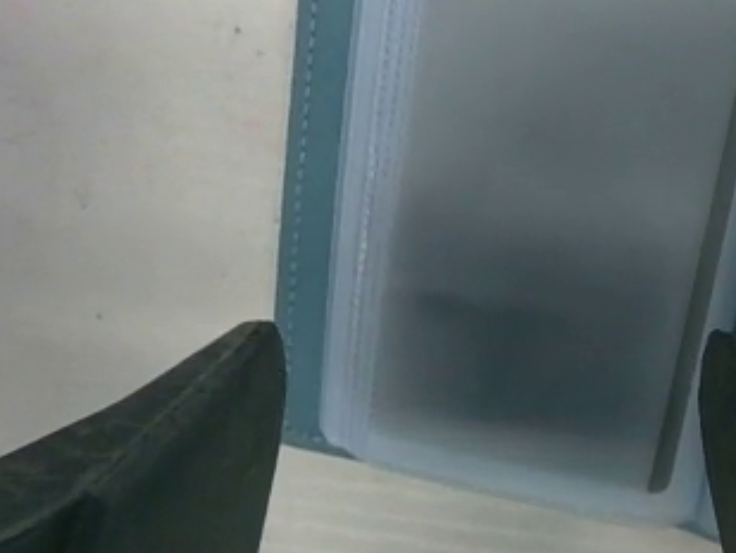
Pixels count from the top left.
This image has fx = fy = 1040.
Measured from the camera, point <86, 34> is 20 cm away.
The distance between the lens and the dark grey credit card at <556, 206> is 17 cm.
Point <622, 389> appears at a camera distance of 17 cm.
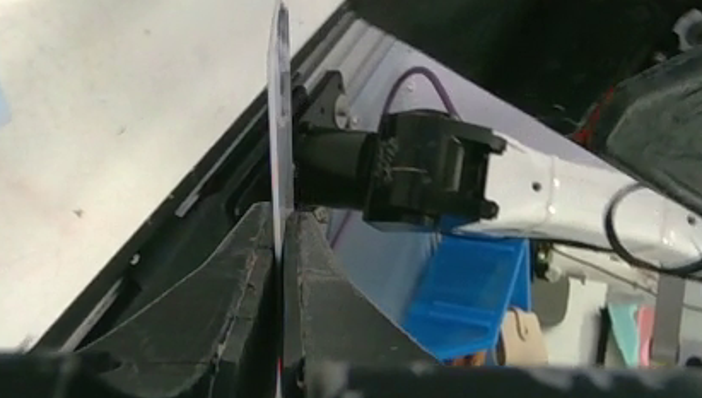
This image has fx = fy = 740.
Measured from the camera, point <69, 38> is 34 cm away.
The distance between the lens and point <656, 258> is 54 cm.
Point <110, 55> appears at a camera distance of 37 cm.
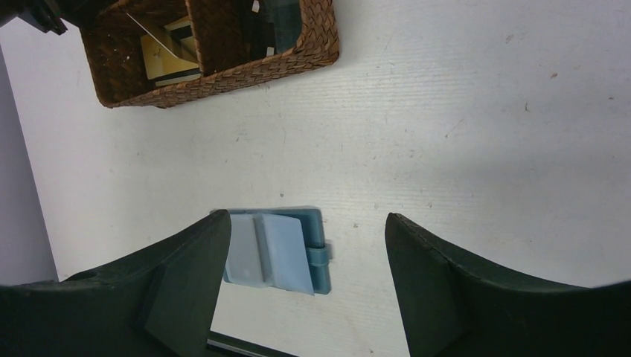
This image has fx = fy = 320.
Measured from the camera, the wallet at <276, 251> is 39 cm away.
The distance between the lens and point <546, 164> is 27 cm.
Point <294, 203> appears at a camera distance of 38 cm.
